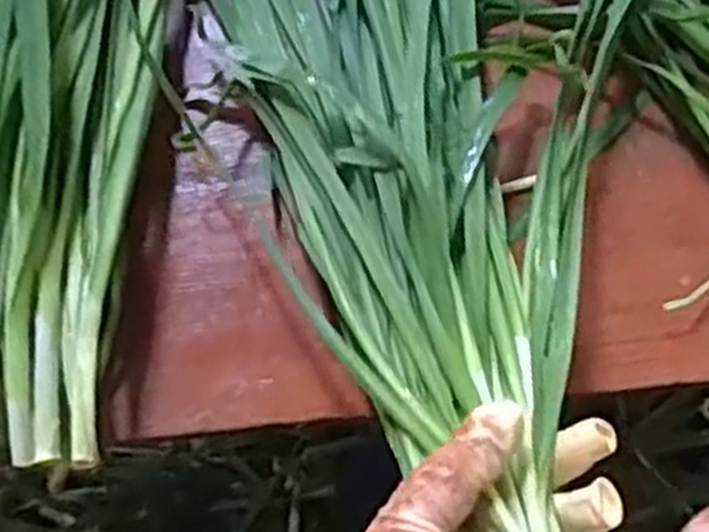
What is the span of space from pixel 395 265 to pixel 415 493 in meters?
0.099

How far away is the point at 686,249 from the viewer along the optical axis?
0.454 metres

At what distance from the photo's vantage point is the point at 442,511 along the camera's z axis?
1.129ft

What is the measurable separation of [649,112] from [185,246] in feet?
0.755

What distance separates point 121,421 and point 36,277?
0.233ft

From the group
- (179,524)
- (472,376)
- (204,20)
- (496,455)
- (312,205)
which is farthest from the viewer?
(179,524)

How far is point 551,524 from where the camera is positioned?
36.7 cm

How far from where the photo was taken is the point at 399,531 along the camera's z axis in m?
0.341

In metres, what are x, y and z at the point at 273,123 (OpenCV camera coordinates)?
(-0.036, -0.064, 0.446)

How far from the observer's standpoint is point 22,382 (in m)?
0.414

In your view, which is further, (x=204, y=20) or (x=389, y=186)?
(x=204, y=20)

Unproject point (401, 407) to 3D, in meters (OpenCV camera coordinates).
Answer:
(0.018, 0.053, 0.382)

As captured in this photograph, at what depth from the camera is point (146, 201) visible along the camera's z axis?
46.9cm

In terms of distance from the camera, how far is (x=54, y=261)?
1.405 feet

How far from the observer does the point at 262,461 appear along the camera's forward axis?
667 mm

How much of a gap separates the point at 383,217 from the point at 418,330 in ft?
0.171

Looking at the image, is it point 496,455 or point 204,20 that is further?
point 204,20

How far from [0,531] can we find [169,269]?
1.233 ft

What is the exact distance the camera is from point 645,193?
466mm

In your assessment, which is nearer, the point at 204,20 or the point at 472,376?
the point at 472,376

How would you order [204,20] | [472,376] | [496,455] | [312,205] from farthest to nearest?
[204,20]
[312,205]
[472,376]
[496,455]

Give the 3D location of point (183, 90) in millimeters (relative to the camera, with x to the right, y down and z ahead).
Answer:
(-81, -84, 479)

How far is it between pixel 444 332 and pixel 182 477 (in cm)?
34.2
